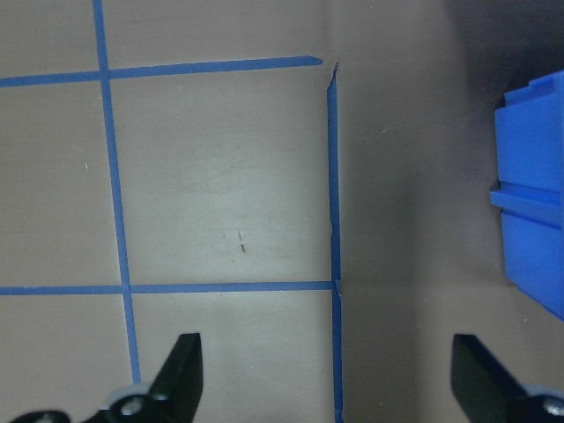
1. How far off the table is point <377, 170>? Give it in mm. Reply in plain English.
Relative to the table, the height of point <377, 170> is 0 mm.
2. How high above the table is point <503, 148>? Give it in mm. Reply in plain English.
Relative to the table, the height of point <503, 148> is 19 mm.
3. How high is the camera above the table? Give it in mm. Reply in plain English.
The camera is 434 mm above the table.
